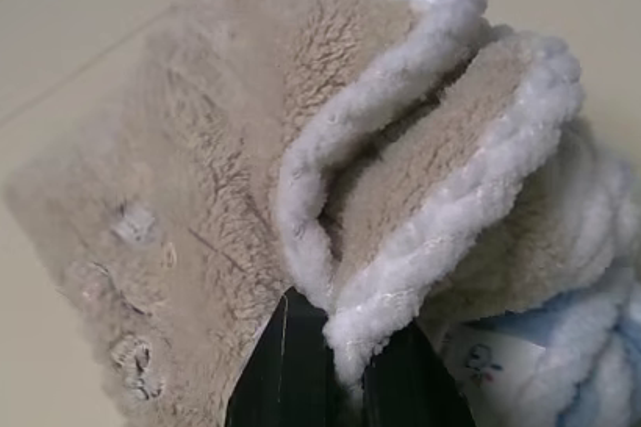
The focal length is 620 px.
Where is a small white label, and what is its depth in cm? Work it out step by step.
Position in the image: (483, 358)
Endpoints: (483, 389), (496, 332)
Size in pixels = √((496 - 483)² + (389 - 332)²) = 58 px
Real size ≈ 1.1 cm
Depth = focal length · real size / size in pixels = 620 · 1.1 / 58 = 11.8 cm
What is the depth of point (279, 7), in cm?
14.3
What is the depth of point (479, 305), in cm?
11.7
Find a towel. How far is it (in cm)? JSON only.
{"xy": [327, 129], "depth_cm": 11.5}
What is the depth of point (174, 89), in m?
0.164
